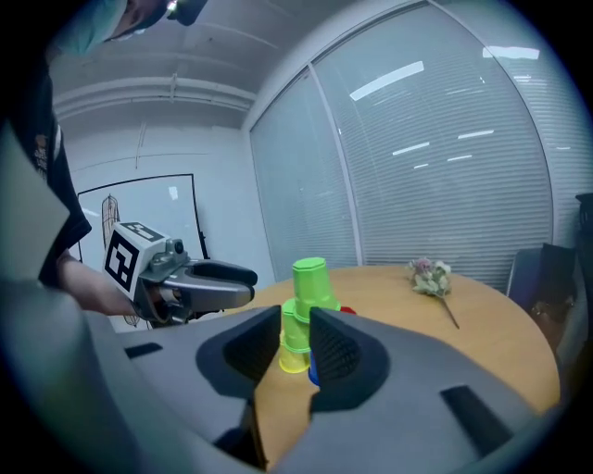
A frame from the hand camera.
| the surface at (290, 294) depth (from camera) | 1.9 feet. |
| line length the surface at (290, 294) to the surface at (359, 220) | 1.9 feet. |
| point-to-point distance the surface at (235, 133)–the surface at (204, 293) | 7.5 feet. |
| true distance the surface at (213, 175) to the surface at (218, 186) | 0.5 feet. |
